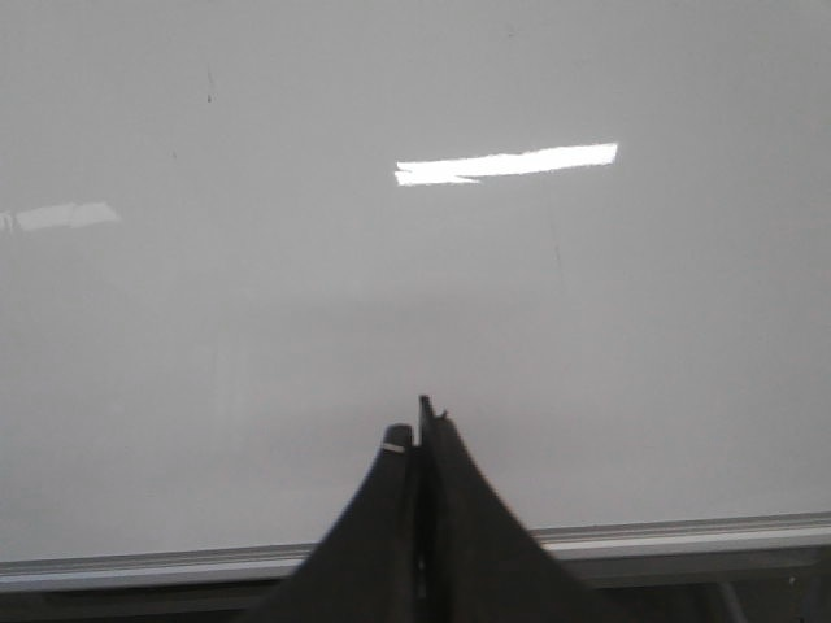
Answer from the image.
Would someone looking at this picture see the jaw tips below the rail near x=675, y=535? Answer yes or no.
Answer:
No.
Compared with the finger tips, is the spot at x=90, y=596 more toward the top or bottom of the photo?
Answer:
The spot at x=90, y=596 is closer to the bottom edge than the finger tips.
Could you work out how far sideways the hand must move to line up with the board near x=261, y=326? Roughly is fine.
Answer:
Roughly 9 cm to the left.
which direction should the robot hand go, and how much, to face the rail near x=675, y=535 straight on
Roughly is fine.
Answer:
Approximately 14 cm to the right and 18 cm down.
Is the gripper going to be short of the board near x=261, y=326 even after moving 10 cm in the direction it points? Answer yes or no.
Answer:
Yes
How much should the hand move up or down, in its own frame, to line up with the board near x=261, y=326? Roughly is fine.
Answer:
In the gripper frame, the vertical correction needed to align with the board near x=261, y=326 is 7 cm down.
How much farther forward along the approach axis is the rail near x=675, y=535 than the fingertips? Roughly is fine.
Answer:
Approx. 19 cm.
